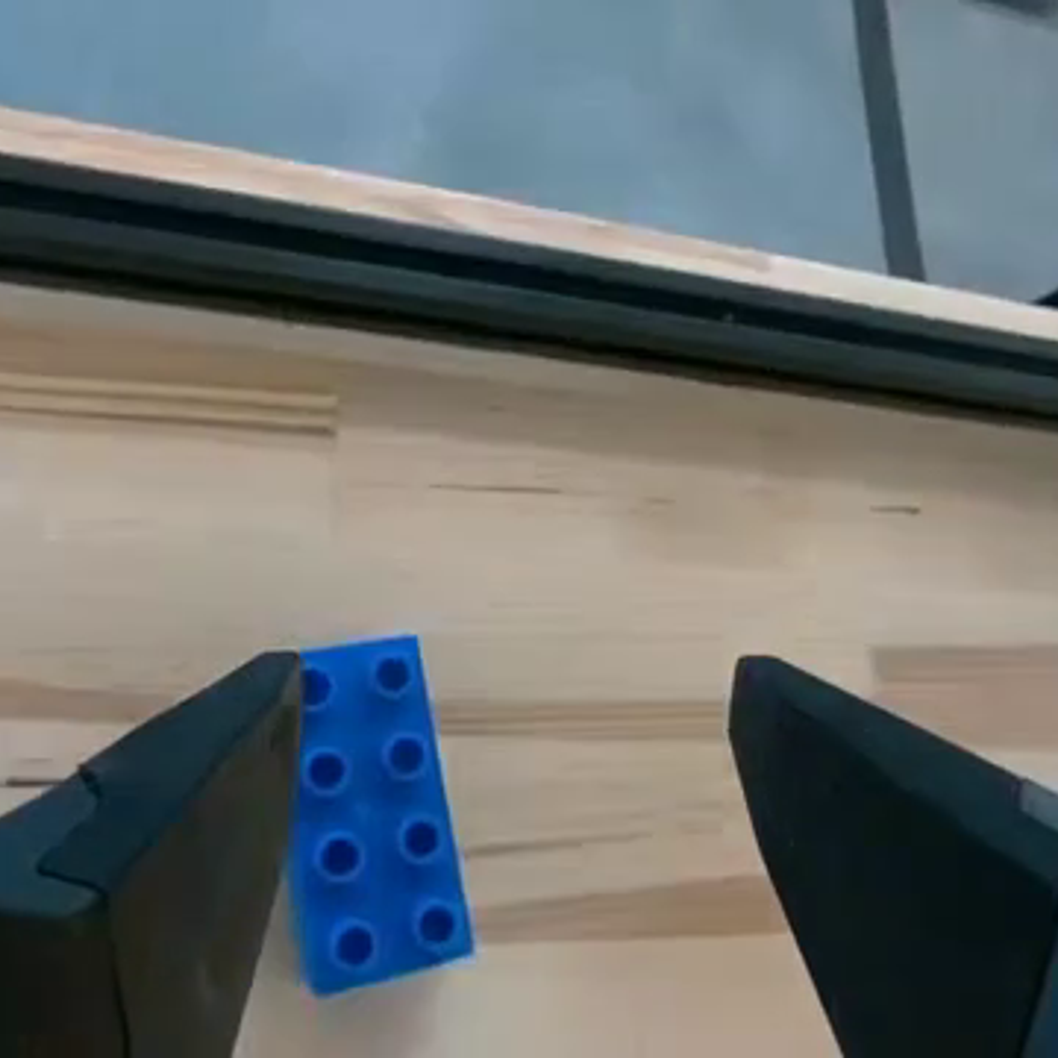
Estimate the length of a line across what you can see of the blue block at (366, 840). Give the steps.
Real span ≈ 6.4 cm
Edges: (331, 648), (392, 977)
Apparent span = √((392 - 331)² + (977 - 648)²) = 335 px
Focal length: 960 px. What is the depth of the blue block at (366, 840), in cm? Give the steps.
Distance from the camera = focal length × real span / apparent span = 960 × 6.4 / 335 = 18.3 cm
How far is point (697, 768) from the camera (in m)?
0.230
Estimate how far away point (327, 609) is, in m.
0.214
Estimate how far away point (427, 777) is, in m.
0.189
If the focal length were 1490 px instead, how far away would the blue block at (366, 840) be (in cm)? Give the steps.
Distance from the camera = focal length × real span / apparent span = 1490 × 6.4 / 335 = 28.5 cm
